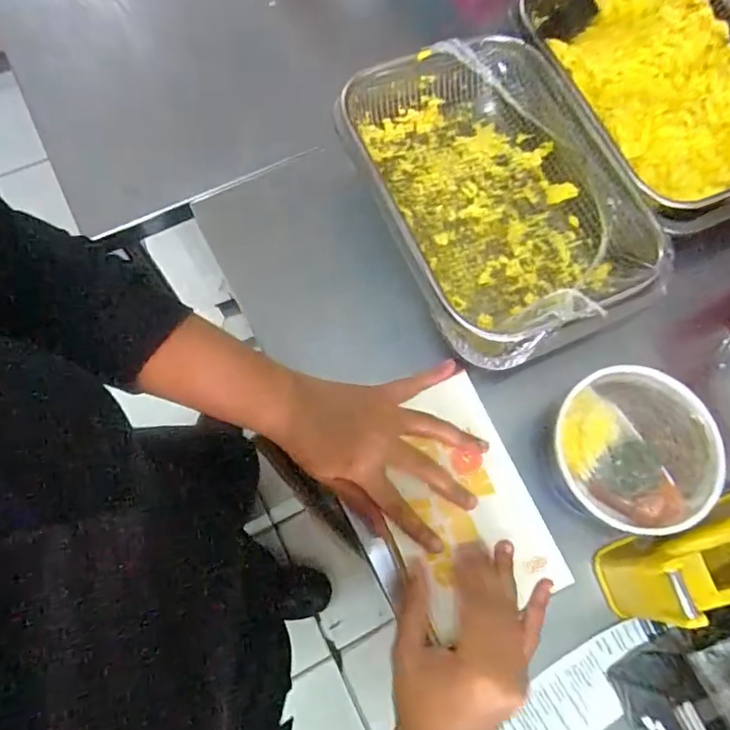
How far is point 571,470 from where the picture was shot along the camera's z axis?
17.35 inches

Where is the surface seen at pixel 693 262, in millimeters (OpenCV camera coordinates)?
(329, -103, 562)

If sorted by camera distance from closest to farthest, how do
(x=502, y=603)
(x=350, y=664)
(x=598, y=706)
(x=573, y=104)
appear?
(x=502, y=603) < (x=598, y=706) < (x=573, y=104) < (x=350, y=664)

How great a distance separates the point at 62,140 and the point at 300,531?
3.157ft

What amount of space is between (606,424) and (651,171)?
0.27 m

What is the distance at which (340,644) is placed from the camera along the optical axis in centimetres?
123.4

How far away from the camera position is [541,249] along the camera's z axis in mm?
542

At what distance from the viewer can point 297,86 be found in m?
0.85

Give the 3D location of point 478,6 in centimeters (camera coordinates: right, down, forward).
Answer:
(15.0, -47.5, 74.1)

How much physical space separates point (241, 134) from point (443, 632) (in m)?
0.55

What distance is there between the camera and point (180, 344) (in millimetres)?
390

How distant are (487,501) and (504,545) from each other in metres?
0.03

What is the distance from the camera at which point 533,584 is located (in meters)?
0.41

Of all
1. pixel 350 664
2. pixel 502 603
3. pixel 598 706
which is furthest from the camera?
pixel 350 664

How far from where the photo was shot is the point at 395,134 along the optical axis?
22.33 inches

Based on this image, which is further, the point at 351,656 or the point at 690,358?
the point at 351,656

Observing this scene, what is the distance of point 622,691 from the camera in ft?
1.41

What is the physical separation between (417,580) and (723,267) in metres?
0.45

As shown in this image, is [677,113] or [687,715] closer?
[687,715]

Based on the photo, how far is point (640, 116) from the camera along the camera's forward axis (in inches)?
21.46

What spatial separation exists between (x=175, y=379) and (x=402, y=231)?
21.1cm

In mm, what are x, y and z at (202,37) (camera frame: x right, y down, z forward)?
(-242, -487, 832)

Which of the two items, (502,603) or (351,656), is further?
(351,656)
